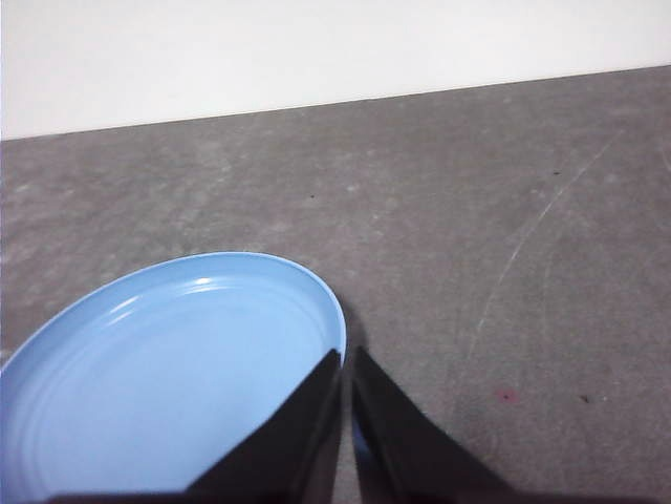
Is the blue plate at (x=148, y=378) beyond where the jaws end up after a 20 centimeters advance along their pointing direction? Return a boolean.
false
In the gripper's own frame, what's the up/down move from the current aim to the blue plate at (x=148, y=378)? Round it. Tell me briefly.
10 centimeters down relative to the gripper axis.
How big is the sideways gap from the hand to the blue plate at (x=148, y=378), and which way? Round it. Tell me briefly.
About 12 centimeters to the left.
